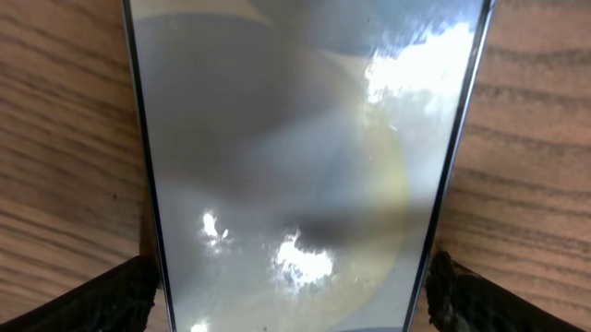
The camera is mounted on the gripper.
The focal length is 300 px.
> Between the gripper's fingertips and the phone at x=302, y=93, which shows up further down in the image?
the gripper's fingertips
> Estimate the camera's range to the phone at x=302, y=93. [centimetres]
7.1 centimetres
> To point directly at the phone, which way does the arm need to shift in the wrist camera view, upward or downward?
up
